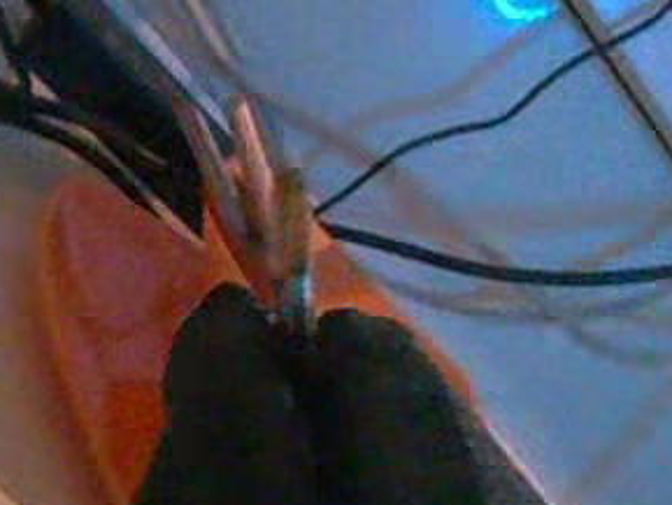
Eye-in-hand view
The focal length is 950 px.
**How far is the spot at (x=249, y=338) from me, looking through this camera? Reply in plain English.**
The spot at (x=249, y=338) is at a depth of 8.4 cm.

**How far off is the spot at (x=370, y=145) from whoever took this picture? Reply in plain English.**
The camera is separated from the spot at (x=370, y=145) by 47.3 cm.

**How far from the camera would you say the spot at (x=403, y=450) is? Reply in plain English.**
Along the camera's viewing axis, the spot at (x=403, y=450) is 6.9 cm out.

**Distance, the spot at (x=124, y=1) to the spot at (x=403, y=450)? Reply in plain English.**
The distance of the spot at (x=124, y=1) from the spot at (x=403, y=450) is about 40.3 cm.

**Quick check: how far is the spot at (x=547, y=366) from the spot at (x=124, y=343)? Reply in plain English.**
Going straight from the spot at (x=547, y=366) to the spot at (x=124, y=343) covers 32.5 cm.

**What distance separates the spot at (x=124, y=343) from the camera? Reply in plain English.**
The distance between the camera and the spot at (x=124, y=343) comes out to 25.3 cm.

